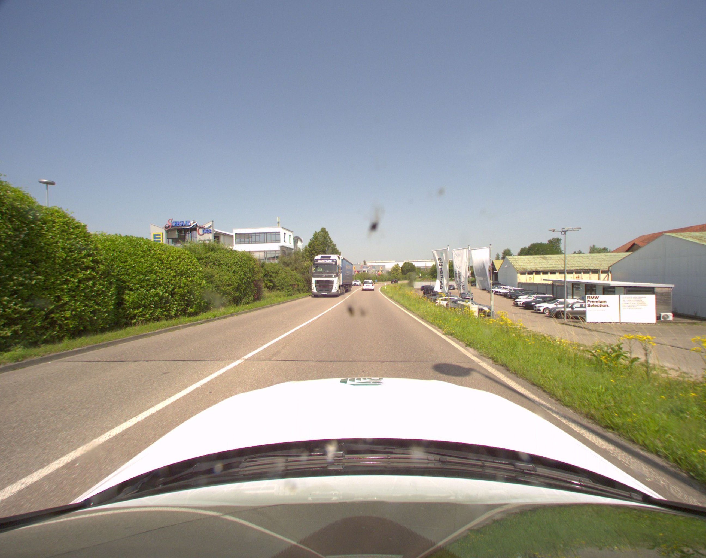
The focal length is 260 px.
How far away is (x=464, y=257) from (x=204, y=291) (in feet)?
59.9

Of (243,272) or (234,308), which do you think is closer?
(234,308)

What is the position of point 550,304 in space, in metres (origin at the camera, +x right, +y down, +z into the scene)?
(18.79, 2.56, 25.72)

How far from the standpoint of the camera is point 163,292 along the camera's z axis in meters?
9.28

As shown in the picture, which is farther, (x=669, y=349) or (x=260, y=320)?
(x=669, y=349)

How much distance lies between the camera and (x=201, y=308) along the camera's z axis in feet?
36.7

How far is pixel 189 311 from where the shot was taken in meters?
10.5

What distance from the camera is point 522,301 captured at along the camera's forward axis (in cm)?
3224

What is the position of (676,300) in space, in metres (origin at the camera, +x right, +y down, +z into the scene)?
(30.62, 2.24, 25.39)

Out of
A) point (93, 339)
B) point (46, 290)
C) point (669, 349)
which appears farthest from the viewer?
point (669, 349)

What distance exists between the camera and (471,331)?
22.2 feet

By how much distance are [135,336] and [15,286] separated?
265cm

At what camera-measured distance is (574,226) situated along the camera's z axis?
21.2 metres

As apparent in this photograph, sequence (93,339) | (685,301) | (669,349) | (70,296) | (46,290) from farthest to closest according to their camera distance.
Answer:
(685,301) > (669,349) > (93,339) > (70,296) > (46,290)

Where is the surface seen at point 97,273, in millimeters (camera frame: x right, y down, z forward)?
(-7108, -104, 7203)

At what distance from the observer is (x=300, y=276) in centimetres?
2766

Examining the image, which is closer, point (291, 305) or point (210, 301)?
point (210, 301)

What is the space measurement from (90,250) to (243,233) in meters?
58.6

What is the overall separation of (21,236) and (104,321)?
2666mm

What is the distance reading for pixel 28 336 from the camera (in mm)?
5769

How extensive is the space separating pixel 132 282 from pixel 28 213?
3132 mm

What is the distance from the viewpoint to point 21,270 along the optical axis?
559 cm

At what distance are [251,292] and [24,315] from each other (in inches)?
413
